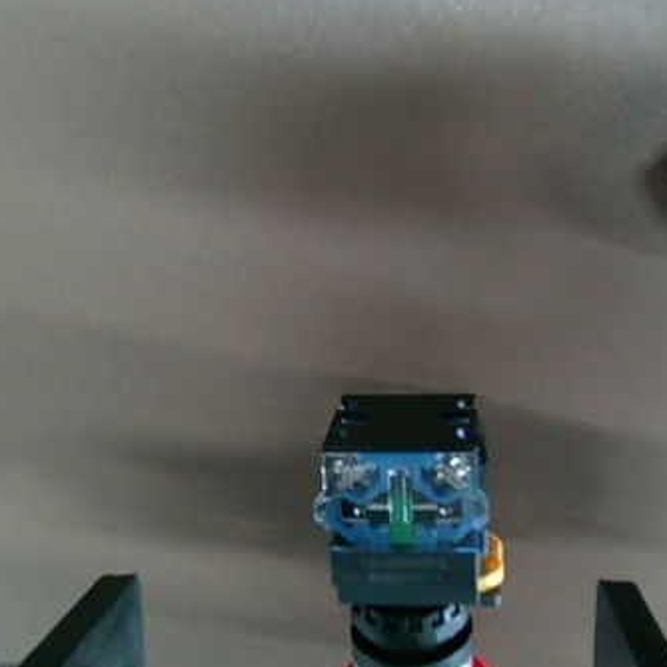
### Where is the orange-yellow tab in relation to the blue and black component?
On its right side

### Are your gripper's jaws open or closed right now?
The jaws are open, with a wide gap between them.

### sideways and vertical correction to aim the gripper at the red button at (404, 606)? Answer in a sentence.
You'd go 0.2 in right and 0.3 in down.

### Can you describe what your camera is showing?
I see a blue and black electrical switch part with a green piece in its middle and a bit of red at the bottom edge, on a plain greyish-brown surface between my two dark gripper jaws.

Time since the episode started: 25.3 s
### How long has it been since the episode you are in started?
It has been 25.3 s since the episode started.

